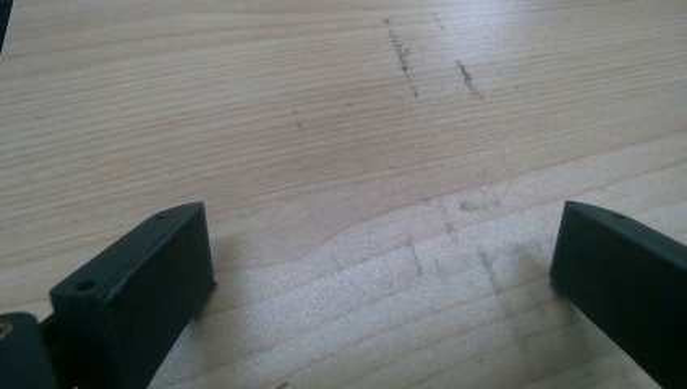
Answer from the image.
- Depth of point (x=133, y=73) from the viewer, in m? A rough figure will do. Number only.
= 0.13
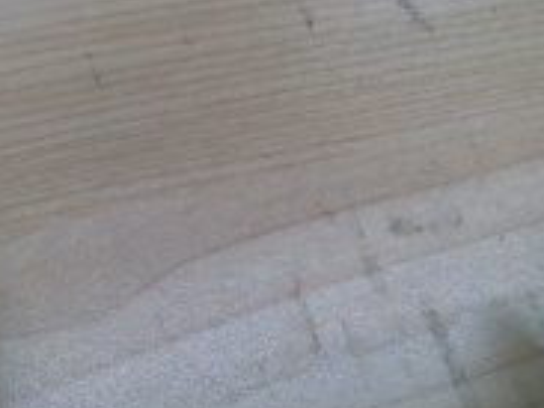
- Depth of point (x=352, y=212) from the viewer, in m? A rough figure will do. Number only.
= 0.11
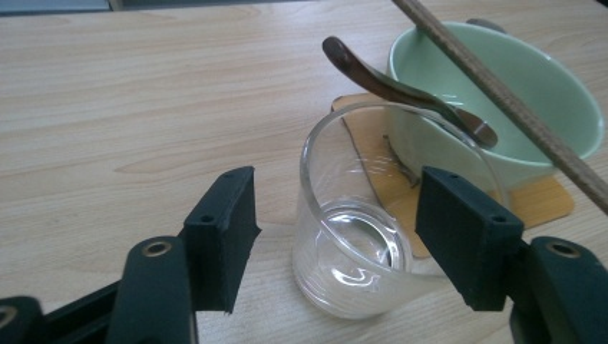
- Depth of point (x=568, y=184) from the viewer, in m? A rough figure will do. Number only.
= 0.23
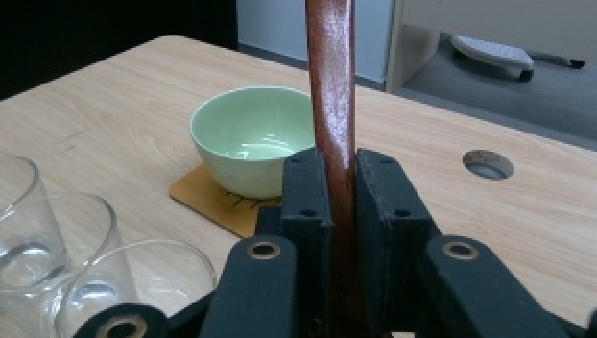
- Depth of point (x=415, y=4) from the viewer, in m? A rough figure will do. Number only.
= 1.48
